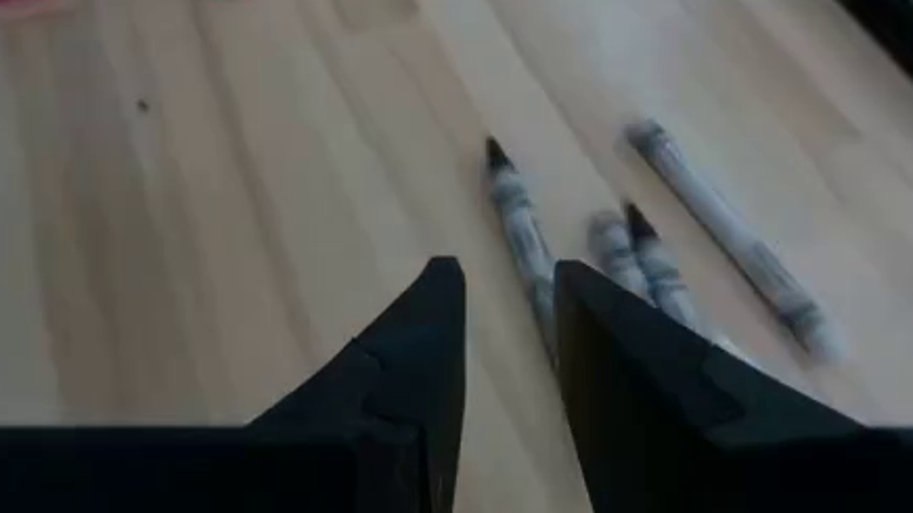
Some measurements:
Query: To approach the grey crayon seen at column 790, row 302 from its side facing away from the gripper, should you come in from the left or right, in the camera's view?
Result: Right.
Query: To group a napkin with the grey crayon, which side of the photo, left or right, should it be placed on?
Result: Right.
